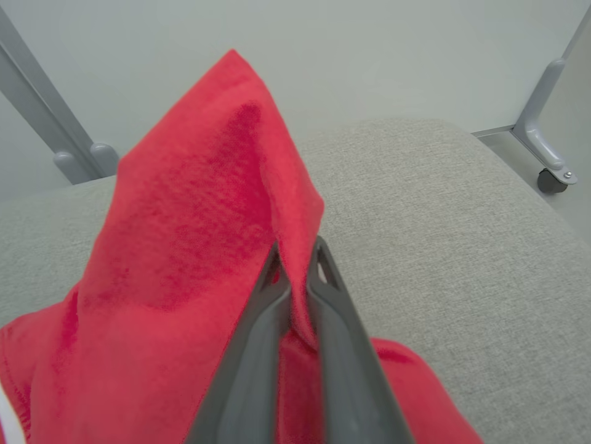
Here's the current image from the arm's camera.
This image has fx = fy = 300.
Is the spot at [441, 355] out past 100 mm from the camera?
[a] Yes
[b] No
a
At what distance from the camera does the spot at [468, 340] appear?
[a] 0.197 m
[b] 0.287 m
a
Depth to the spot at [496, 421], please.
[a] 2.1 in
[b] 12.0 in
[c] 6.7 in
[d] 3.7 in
c
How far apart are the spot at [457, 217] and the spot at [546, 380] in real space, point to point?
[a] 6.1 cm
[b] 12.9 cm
b
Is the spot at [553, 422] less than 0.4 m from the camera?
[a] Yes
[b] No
a
